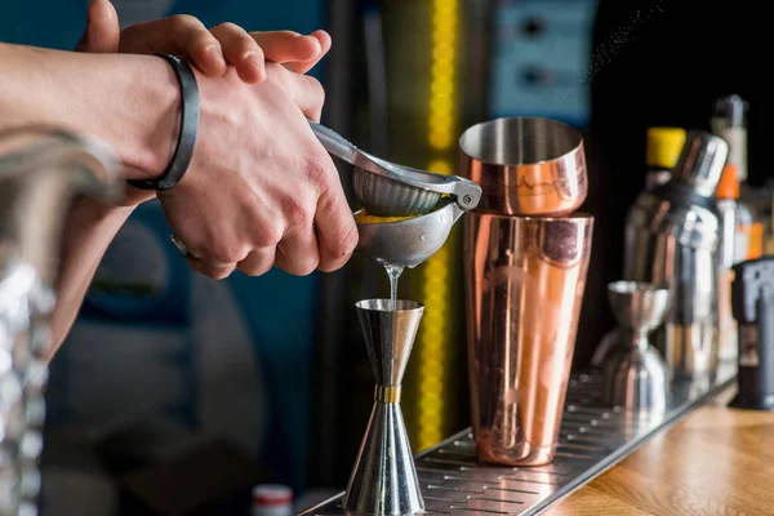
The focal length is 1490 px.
Camera-wise, the copper cocktail shaker @ x=524, y=281 or the bottle @ x=726, y=263, which is closer?
copper cocktail shaker
What is the distance between the stainless steel shaker @ x=683, y=252 and the stainless steel jigger @ x=636, y=348, measured point to point? (in feet) Number only.
0.5
Which is closer: the stainless steel jigger @ x=636, y=348, the black bracelet?
black bracelet
Guess how far the stainless steel shaker @ x=683, y=252 is from the lens. (in feet) Number only.
4.3
